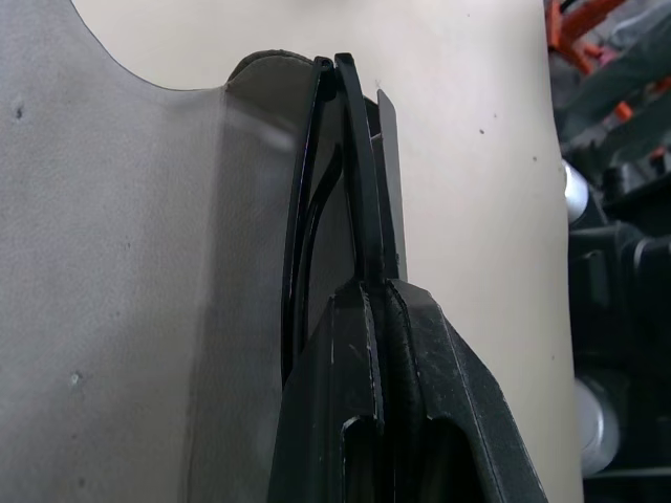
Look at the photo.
The estimated depth of the spot at (165, 401) from the camera is 9.8 cm.
In camera coordinates, the spot at (367, 177) has a depth of 9.7 cm.
Of the spot at (189, 327) and the spot at (532, 341), the camera is farther from the spot at (532, 341).
The spot at (49, 425) appears at a camera distance of 8.7 cm.
The spot at (220, 333) is at a depth of 10.9 cm.
The spot at (228, 390) has a depth from the camera of 10.6 cm.
